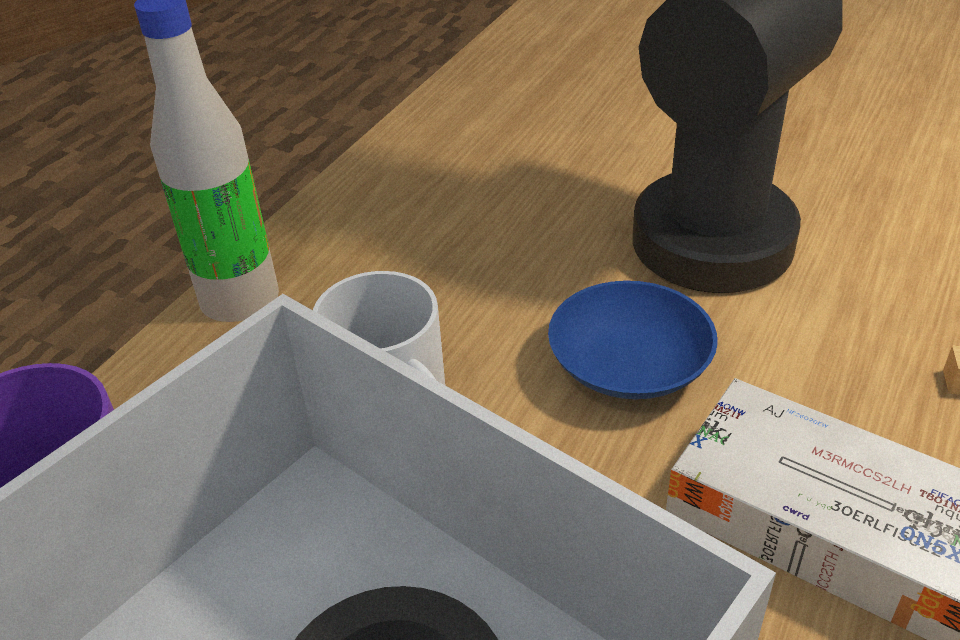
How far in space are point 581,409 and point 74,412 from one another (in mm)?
307

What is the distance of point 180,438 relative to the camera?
518 mm

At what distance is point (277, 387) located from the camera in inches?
22.21

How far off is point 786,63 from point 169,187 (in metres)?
0.404

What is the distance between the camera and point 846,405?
0.626 metres

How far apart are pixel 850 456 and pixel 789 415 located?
1.63 inches

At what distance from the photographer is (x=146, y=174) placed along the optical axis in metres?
2.177

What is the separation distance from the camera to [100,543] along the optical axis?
0.503m

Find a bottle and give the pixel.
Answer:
[205,172]

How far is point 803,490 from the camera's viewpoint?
0.526 metres

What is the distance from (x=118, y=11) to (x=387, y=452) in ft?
8.418

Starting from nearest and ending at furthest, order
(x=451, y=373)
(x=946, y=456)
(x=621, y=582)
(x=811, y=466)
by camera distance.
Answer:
(x=621, y=582)
(x=811, y=466)
(x=946, y=456)
(x=451, y=373)

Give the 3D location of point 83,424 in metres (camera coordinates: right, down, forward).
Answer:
(-0.228, 0.060, 0.558)

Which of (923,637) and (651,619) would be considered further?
(923,637)

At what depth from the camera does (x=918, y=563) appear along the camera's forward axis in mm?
488

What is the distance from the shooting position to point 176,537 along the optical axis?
54.7 cm

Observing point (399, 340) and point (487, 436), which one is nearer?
point (487, 436)

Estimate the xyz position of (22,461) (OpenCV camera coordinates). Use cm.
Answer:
(-26.4, 8.2, 56.0)
